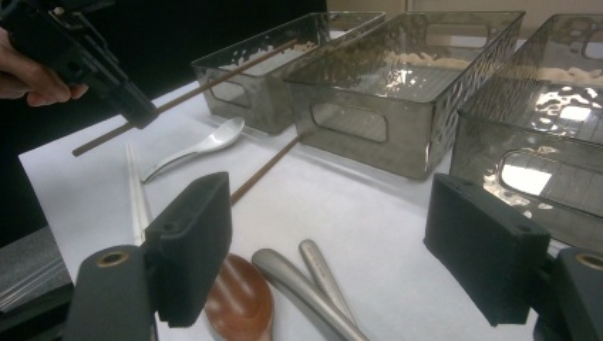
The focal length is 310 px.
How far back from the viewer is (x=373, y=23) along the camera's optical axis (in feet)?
1.462

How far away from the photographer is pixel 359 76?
15.81 inches

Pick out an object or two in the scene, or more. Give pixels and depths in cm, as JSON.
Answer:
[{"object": "brown spoon", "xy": [239, 301], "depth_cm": 18.7}]

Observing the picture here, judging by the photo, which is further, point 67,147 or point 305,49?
point 305,49

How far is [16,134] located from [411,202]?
129.6 cm

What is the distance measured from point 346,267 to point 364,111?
141 mm

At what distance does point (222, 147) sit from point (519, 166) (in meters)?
0.289

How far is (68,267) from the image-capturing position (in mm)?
261

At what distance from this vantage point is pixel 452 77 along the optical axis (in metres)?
0.423

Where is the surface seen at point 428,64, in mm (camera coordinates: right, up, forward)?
(191, 159, 462)

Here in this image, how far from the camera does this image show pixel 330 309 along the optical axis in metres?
0.186

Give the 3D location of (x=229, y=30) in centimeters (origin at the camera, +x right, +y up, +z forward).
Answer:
(-24.9, 48.8, 107.3)

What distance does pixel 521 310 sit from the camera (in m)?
0.069

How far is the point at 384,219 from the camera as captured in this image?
0.244 m

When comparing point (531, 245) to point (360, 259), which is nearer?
point (531, 245)

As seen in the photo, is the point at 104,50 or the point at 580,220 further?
the point at 104,50

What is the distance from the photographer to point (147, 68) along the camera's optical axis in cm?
102.0

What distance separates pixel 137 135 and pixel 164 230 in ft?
1.427
